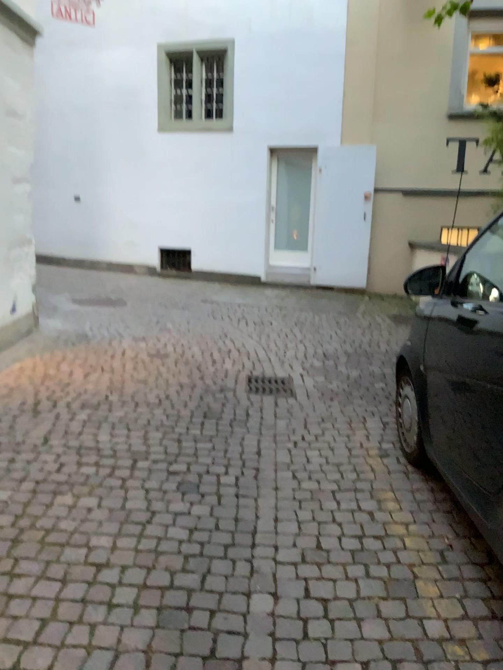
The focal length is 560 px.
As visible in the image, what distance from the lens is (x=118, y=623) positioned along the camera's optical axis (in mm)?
1822

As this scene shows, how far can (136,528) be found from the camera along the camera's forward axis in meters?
2.33

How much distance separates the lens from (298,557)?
2.21 m

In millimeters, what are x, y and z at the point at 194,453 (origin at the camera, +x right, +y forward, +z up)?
(-311, 3076, -688)

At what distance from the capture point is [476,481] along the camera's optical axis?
208 centimetres

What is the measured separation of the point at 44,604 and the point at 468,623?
1419 millimetres

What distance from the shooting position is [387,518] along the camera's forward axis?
8.14 feet

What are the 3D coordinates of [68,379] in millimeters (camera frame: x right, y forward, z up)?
(-1346, 4133, -383)

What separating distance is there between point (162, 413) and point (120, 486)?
97cm

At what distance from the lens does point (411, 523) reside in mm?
2434

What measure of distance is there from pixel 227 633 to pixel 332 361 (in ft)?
11.0

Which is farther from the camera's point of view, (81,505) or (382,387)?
(382,387)

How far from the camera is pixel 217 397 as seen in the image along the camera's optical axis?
395cm

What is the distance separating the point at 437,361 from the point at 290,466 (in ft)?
3.52

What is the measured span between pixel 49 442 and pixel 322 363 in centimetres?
253

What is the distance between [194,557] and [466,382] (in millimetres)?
1240

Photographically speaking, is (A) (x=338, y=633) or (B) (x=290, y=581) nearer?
(A) (x=338, y=633)

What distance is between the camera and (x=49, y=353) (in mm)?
4754

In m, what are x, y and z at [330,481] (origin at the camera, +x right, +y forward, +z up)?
(0.40, 2.83, -0.78)

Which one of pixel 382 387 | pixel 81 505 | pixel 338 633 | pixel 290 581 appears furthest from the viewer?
pixel 382 387

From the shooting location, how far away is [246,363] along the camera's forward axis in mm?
4805

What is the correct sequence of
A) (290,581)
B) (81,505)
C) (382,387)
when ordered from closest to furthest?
(290,581) < (81,505) < (382,387)
